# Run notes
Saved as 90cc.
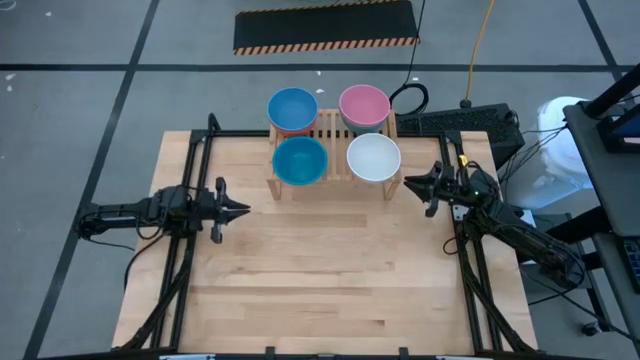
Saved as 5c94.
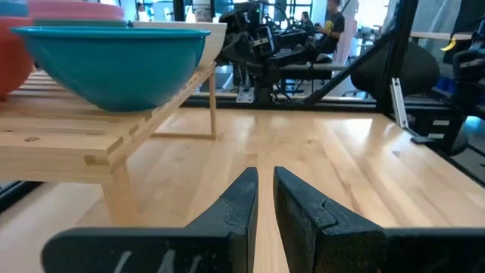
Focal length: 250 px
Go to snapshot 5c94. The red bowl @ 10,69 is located 0.250 m from the end effector's fingertips.
